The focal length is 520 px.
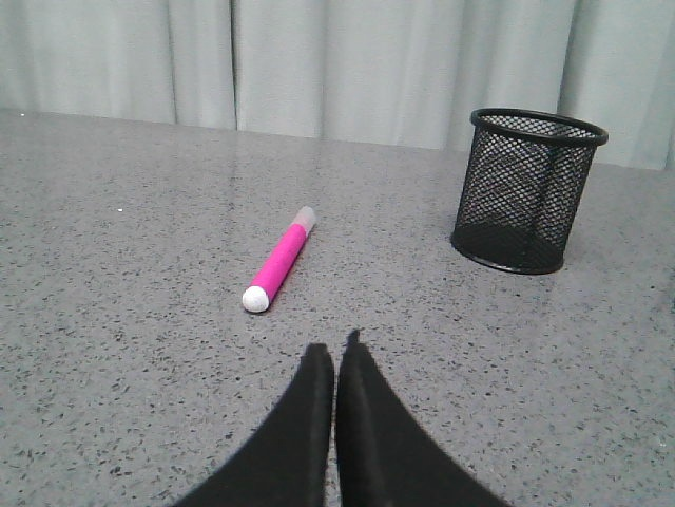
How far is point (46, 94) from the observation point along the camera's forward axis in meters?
0.629

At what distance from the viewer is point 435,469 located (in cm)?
6.9

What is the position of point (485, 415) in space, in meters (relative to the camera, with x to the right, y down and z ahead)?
(0.065, 0.081, 0.231)

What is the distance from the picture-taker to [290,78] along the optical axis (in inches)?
24.32

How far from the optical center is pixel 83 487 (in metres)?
0.181

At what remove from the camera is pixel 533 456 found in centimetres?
21.3

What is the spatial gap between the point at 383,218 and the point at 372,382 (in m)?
0.345

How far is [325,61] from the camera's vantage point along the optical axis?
63.9 centimetres

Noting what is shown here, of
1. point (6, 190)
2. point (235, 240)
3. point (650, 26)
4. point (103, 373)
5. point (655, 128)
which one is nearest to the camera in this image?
point (103, 373)

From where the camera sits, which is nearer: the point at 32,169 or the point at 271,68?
the point at 32,169

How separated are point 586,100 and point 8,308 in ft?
2.110

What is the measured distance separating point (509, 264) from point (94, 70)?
20.51 inches

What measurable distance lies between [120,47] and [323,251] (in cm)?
40.1

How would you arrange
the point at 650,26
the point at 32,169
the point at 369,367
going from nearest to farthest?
1. the point at 369,367
2. the point at 32,169
3. the point at 650,26

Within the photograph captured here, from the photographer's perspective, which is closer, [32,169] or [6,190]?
[6,190]

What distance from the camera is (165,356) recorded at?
0.246m

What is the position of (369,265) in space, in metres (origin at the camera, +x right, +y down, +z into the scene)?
(0.021, 0.022, 0.351)

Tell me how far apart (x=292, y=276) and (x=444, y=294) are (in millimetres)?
96

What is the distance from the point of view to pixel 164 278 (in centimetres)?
31.0

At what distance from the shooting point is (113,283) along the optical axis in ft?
0.984

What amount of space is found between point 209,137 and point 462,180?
288 mm

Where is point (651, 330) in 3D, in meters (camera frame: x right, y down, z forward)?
(0.186, 0.058, 0.312)

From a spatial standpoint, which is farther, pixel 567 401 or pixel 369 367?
pixel 567 401
